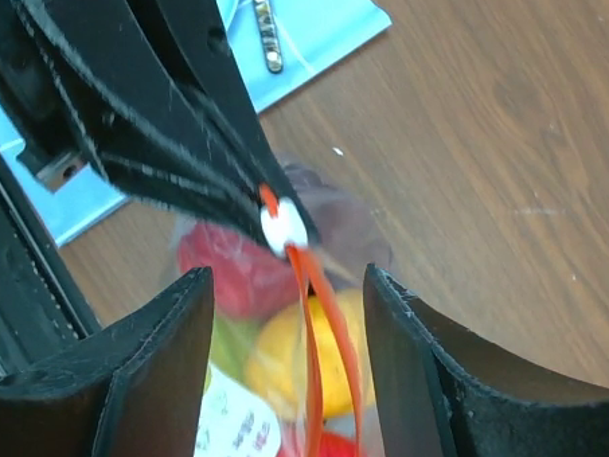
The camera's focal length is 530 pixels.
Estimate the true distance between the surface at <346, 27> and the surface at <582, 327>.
11.7 inches.
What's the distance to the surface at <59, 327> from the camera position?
15.9 inches.
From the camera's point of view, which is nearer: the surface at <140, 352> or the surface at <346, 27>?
The surface at <140, 352>.
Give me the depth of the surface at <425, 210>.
16.2 inches.
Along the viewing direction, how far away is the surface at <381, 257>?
16.1 inches.
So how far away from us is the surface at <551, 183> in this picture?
16.3 inches.
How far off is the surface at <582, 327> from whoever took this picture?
16.4 inches.
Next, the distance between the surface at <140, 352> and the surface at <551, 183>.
15.8 inches.
